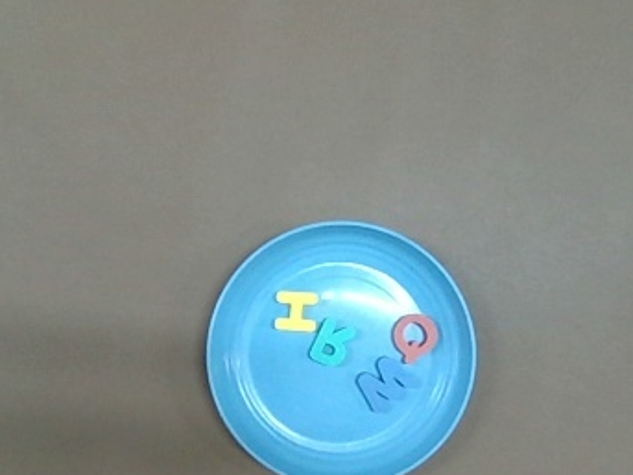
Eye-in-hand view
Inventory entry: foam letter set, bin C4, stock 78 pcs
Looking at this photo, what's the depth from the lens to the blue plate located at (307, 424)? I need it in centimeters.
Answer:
53.1 cm
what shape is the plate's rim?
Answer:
The plate's rim is round.
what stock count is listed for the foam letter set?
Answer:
The listed stock is 78 pcs.
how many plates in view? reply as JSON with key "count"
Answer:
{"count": 1}
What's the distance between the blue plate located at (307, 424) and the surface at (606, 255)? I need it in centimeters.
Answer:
26.2 cm
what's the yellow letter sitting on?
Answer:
The yellow letter is on the blue plate.
